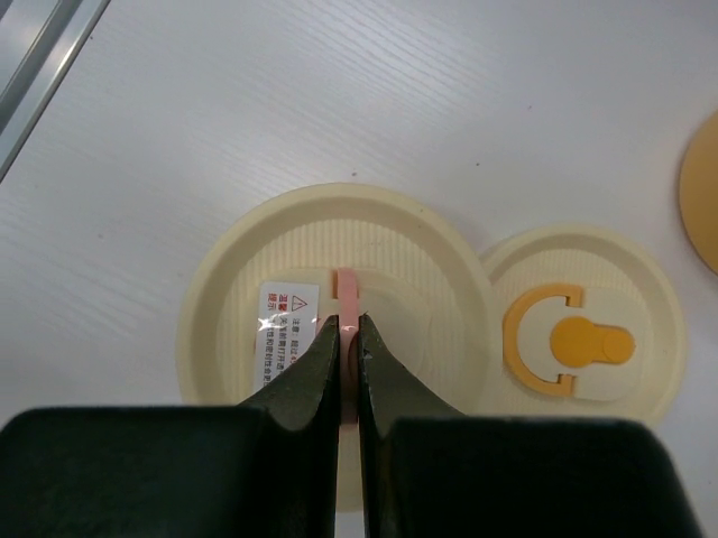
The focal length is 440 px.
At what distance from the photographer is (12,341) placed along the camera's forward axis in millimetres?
220

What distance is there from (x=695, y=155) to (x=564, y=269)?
89mm

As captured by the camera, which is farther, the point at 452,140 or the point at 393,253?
the point at 452,140

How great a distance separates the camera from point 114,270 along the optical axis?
223 mm

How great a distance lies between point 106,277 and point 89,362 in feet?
0.144

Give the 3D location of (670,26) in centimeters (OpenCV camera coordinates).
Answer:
(17.1, -13.5, 23.8)

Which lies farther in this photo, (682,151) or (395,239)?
(682,151)

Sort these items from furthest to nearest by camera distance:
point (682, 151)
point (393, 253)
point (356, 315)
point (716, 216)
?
point (682, 151)
point (716, 216)
point (393, 253)
point (356, 315)

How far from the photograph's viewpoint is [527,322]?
212mm

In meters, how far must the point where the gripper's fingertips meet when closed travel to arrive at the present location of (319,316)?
0.013

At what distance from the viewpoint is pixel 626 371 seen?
0.212m

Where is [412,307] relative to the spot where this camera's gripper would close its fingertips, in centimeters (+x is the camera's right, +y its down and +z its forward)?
(2.4, -0.7, 2.2)

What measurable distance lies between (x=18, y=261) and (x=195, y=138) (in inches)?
4.33

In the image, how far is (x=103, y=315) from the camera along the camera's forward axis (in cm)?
22.2

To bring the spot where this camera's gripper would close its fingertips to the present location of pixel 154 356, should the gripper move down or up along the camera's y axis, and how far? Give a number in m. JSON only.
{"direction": "down", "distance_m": 0.023}

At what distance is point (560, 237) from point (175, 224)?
19.4cm

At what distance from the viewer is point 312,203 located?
16.0 cm

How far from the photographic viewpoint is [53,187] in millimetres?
224

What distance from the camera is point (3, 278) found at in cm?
22.1

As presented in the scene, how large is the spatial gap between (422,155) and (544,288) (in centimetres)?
9.2

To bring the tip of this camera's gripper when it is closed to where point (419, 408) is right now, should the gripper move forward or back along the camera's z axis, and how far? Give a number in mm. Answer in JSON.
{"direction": "back", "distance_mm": 69}

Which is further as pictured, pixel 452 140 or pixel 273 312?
pixel 452 140

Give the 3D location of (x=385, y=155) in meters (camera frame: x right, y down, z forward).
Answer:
(0.014, -0.062, 0.230)

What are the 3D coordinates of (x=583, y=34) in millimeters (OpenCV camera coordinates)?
(123, -130, 237)

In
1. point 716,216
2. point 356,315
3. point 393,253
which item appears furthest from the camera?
point 716,216

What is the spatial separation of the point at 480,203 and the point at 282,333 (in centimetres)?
13.2

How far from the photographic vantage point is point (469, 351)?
0.170m
